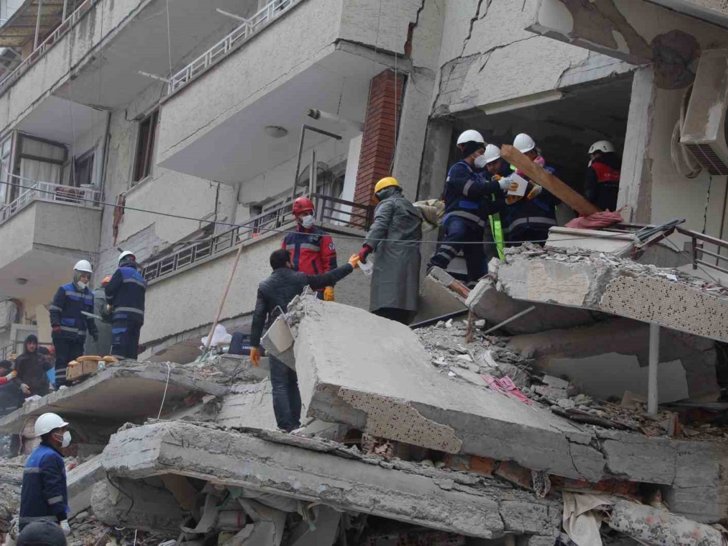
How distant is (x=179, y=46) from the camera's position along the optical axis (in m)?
19.0

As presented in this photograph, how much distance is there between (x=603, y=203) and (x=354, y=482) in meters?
4.56

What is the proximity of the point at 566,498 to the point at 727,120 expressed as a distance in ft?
11.9

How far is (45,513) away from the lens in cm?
779

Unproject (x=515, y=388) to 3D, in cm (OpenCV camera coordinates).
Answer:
(112, 85, 851)

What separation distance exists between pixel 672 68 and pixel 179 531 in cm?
560

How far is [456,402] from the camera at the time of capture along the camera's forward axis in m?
7.78

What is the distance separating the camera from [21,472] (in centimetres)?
1134

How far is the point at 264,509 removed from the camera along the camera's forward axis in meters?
7.27

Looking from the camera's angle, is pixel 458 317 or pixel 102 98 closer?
pixel 458 317

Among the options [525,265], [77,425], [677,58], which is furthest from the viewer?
[77,425]

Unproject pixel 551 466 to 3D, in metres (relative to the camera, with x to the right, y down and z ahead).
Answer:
(1.26, 1.30, 7.80)

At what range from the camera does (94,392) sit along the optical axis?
11.5 m

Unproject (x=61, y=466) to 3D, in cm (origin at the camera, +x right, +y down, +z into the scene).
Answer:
(-207, 133, 792)

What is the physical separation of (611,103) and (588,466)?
5.12 m

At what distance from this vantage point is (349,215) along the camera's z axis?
41.9 feet

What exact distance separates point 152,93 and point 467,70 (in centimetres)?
940

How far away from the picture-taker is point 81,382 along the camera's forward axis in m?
11.6

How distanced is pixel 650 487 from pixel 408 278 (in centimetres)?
333

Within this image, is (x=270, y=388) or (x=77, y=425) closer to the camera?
(x=270, y=388)

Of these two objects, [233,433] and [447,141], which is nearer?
[233,433]

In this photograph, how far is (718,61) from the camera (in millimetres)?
9570

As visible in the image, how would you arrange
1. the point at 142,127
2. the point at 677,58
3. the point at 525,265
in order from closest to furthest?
the point at 525,265 → the point at 677,58 → the point at 142,127
